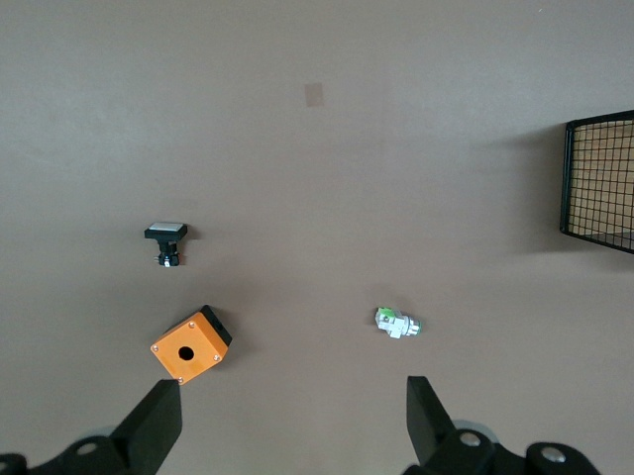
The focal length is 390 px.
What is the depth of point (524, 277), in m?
0.567
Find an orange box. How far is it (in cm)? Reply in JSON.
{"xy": [194, 345], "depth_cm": 52.7}
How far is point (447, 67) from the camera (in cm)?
50.7
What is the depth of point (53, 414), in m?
0.626
